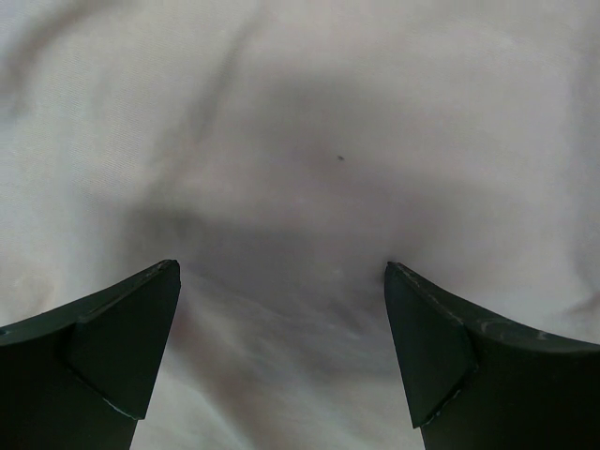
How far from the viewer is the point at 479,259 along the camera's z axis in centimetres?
14.4

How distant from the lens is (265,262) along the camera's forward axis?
15.4 cm

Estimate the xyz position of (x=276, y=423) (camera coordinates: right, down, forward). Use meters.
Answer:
(-0.008, 0.097, 0.183)

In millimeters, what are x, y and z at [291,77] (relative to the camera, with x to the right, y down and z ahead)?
(-1, -53, 130)

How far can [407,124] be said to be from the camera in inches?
5.13

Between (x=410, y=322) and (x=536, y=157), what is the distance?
0.075m

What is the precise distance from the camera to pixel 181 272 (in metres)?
0.160

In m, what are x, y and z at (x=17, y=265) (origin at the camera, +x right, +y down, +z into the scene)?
(-0.128, 0.017, 0.169)

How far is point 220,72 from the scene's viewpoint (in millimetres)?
131

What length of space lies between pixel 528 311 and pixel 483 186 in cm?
5.8

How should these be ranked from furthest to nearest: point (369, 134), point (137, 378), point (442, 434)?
1. point (369, 134)
2. point (137, 378)
3. point (442, 434)

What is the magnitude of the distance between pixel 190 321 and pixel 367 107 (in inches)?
4.68

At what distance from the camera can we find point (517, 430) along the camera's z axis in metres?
0.065

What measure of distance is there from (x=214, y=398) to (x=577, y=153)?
0.610 feet

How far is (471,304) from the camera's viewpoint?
0.098 m

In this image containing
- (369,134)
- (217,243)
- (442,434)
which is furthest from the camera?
(217,243)

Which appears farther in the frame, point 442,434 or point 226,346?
point 226,346

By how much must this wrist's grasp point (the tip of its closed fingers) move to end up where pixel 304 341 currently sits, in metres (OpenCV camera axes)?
(0.010, 0.034, 0.016)

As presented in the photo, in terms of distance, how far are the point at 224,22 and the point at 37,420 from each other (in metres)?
0.124

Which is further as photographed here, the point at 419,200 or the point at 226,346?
the point at 226,346

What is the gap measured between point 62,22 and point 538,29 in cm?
16.2

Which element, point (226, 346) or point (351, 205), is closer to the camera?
point (351, 205)

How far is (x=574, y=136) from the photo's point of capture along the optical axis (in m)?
0.126

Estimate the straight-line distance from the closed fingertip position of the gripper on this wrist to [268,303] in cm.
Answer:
2.0

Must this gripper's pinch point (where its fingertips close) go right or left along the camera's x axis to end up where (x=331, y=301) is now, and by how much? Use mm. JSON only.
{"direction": "right", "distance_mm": 22}

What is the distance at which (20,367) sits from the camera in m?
0.065

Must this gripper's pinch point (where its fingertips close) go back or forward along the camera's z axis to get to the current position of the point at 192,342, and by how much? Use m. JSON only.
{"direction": "forward", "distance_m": 0.023}
